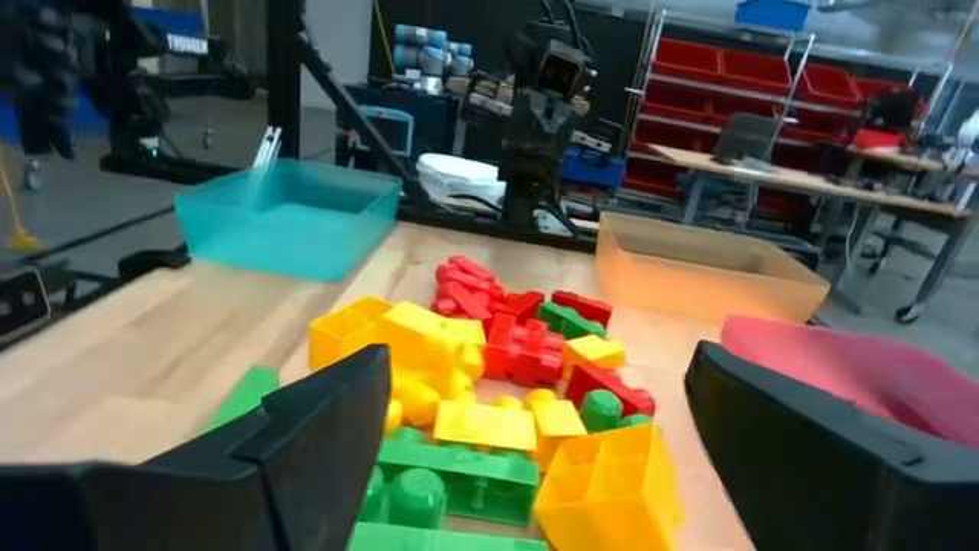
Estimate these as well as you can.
Q1. What is the remaining forward travel for the fingers to reach the long green block seen at (491,481)? Answer in centimeters. Roughly is fine.
A1. 12 centimetres

Q2. How far is it, along the gripper's heading, from the fingertips to the yellow block seen at (470,423)? Answer in centimeters. Roughly is fine.
A2. 16 centimetres

Q3. Does the end effector need a leftward or rightward shift to align with the yellow block seen at (470,423)?
A3. left

Q4. Which way should you move, and how far in each direction, so you point directly at the long green block seen at (491,481)? Answer in centimeters. Roughly is fine.
A4. 1 centimetre left, then 14 centimetres down

